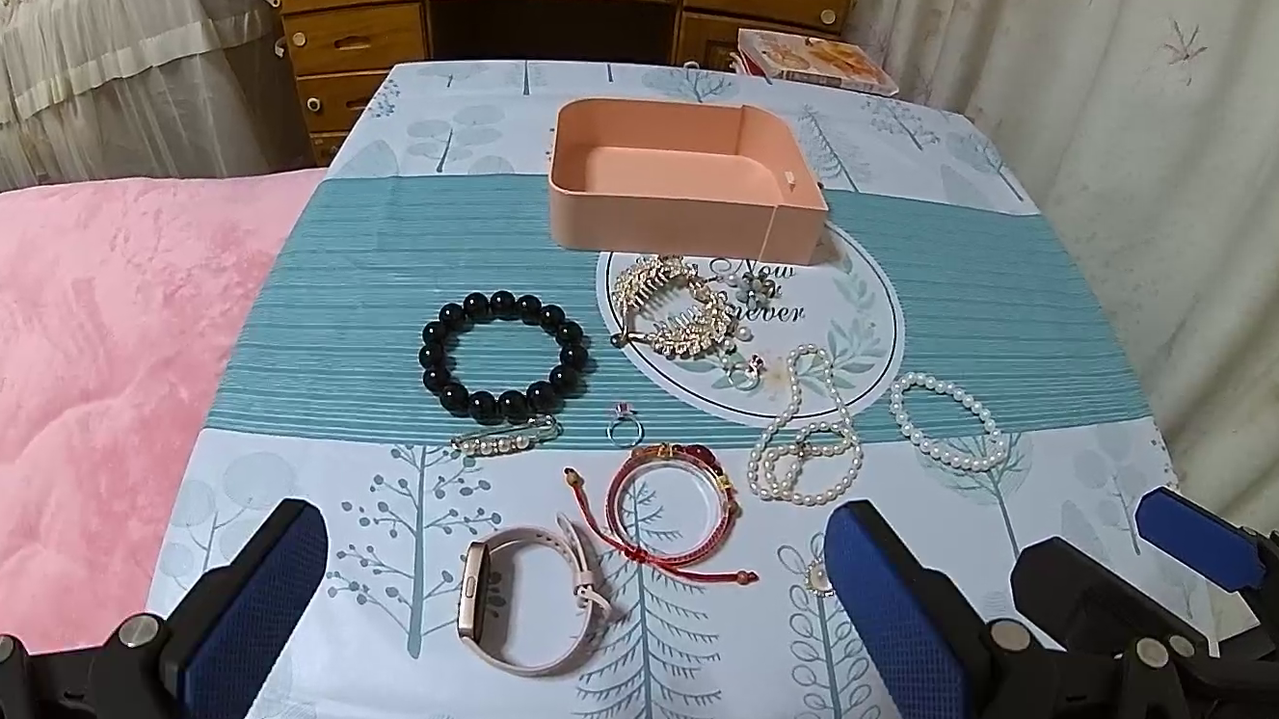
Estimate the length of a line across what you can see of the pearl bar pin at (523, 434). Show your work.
Real size ≈ 5.3 cm
Edge pixels: (459, 451), (560, 425)
Size in pixels = √((560 - 459)² + (451 - 425)²) = 104 px
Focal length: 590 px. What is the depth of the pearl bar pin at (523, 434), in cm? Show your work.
Distance from the camera = focal length × real size / size in pixels = 590 × 5.3 / 104 = 30.1 cm
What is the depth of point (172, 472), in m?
0.408
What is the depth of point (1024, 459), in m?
0.281
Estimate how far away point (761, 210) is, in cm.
34.9
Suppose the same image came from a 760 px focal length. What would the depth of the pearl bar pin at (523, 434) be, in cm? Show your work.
Distance from the camera = focal length × real size / size in pixels = 760 × 5.3 / 104 = 38.7 cm
